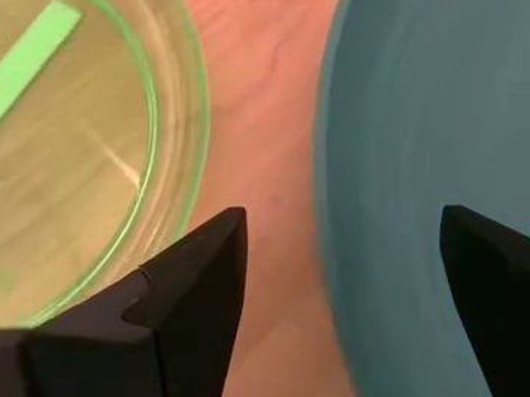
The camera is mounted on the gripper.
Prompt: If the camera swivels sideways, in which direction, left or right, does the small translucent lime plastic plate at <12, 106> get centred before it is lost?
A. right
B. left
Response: B.

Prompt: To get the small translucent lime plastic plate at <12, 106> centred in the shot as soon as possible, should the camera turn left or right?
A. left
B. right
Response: A.

